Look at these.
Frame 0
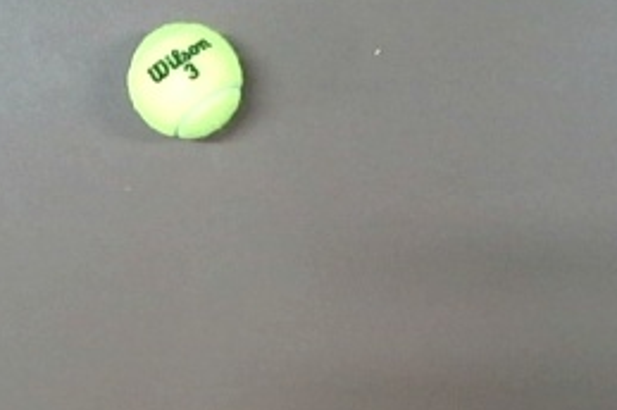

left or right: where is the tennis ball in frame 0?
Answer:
left
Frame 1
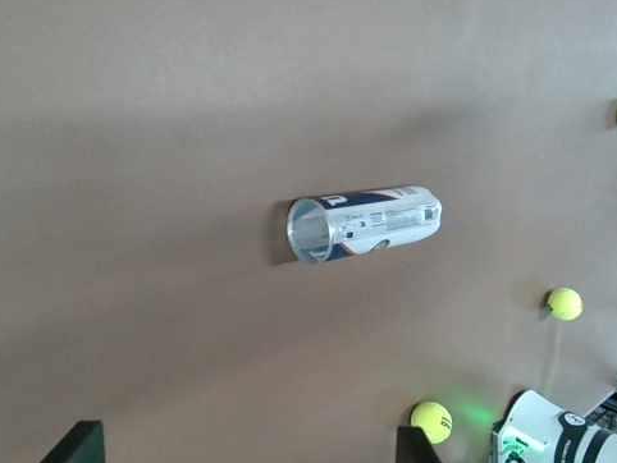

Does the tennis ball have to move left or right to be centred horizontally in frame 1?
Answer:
left
